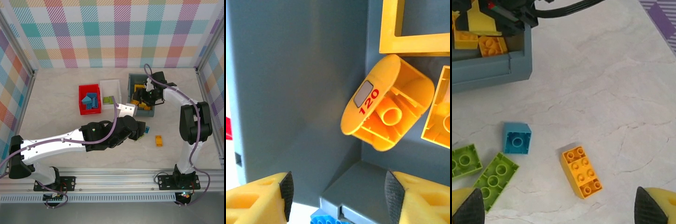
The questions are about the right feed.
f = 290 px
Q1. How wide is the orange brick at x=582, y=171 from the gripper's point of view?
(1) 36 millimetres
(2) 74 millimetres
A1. 1

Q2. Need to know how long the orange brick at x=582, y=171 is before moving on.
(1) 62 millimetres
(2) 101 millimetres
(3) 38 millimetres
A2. 1

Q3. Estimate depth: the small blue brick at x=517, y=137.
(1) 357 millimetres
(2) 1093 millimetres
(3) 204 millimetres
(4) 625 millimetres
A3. 1

